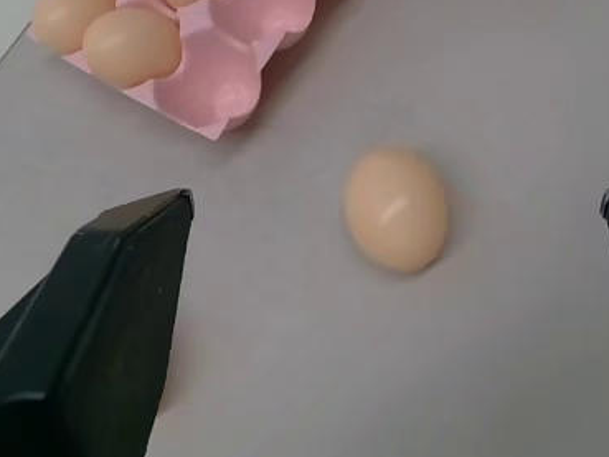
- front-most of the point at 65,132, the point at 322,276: point at 322,276
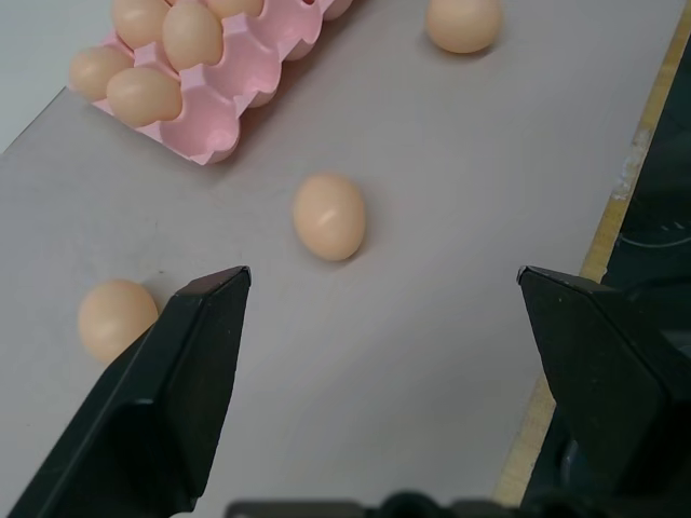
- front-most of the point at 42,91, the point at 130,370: point at 130,370
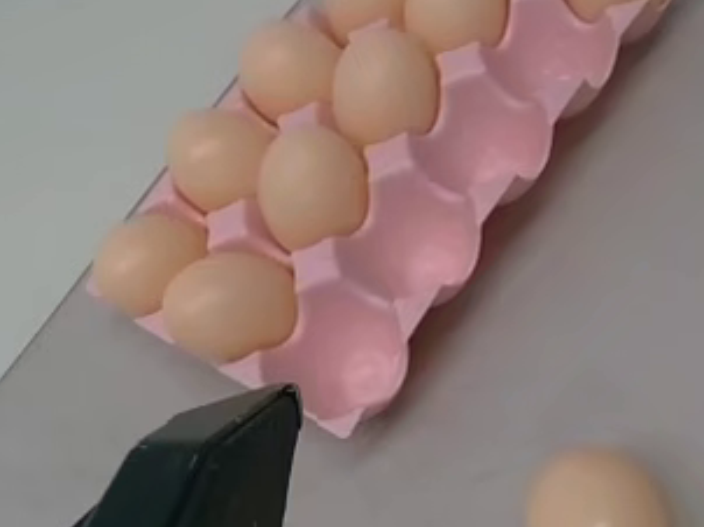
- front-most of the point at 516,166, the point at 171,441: point at 171,441
